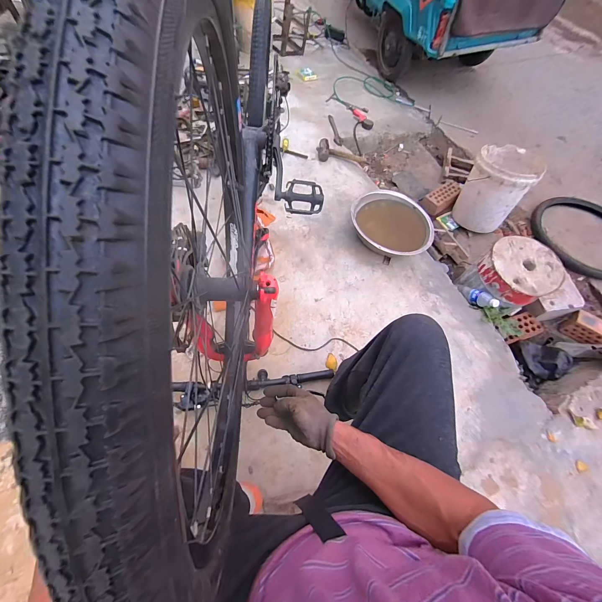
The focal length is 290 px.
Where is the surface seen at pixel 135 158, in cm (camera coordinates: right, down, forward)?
(-4.6, -4.0, 7.9)

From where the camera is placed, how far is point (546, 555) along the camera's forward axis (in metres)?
0.26

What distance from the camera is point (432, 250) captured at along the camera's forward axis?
51.98 inches

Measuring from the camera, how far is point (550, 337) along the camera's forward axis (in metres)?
1.32

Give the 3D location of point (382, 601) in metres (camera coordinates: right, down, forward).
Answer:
(0.065, 0.243, 0.230)

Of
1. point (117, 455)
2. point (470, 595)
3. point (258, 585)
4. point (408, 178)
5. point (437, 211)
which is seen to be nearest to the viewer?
point (117, 455)

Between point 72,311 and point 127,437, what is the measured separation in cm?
3.8

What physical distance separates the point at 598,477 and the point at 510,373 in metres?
0.37

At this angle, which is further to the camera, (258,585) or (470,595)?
(258,585)

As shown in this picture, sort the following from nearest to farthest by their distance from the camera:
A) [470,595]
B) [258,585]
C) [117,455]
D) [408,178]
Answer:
[117,455] → [470,595] → [258,585] → [408,178]

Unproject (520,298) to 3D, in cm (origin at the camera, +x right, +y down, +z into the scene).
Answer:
(87.2, -1.1, 113.1)

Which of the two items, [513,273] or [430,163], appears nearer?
[513,273]

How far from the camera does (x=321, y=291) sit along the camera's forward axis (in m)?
1.15

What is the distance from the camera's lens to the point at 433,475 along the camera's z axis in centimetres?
40.6

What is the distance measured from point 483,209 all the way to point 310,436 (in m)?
1.56

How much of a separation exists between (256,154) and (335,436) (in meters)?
0.69

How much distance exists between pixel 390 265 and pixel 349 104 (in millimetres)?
1335

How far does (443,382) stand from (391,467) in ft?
0.58

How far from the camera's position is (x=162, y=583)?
10.2cm

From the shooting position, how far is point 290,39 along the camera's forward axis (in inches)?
83.54

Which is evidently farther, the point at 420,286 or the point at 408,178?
the point at 408,178

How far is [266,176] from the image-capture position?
88.4 cm

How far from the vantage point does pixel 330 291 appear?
115.3 cm
